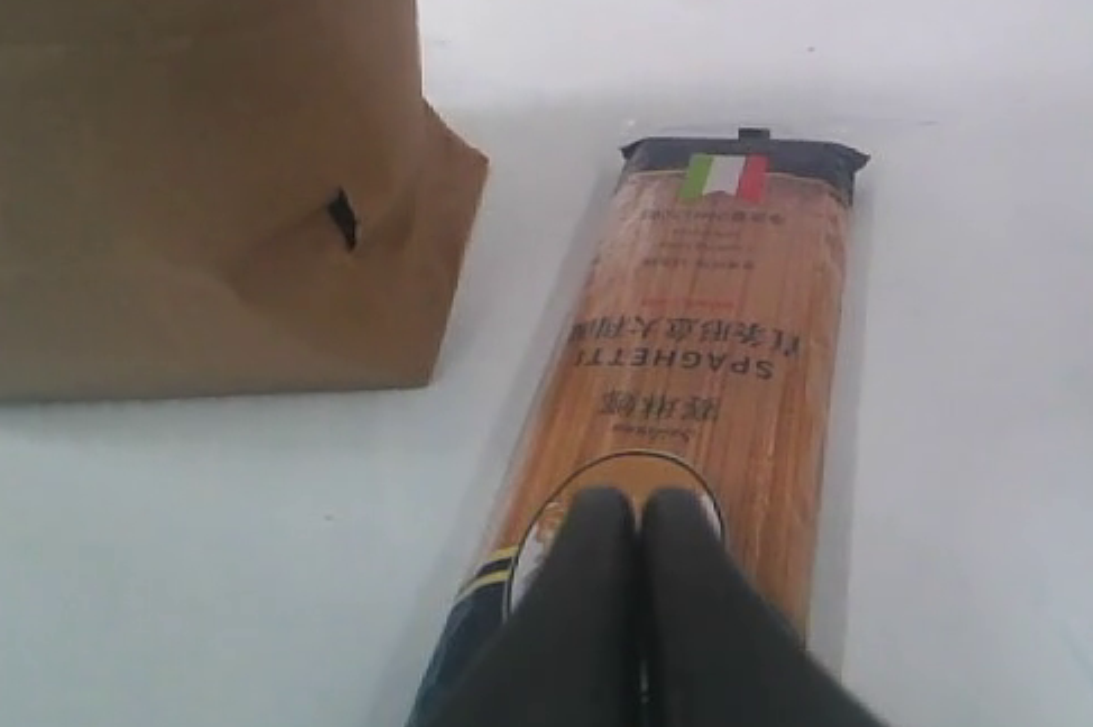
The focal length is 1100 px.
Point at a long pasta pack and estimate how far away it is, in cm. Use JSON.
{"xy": [690, 378], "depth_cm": 32.2}
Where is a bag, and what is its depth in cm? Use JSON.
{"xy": [185, 180], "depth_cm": 30.9}
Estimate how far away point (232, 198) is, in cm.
32.0
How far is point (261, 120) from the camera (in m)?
0.313
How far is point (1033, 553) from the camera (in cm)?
29.2
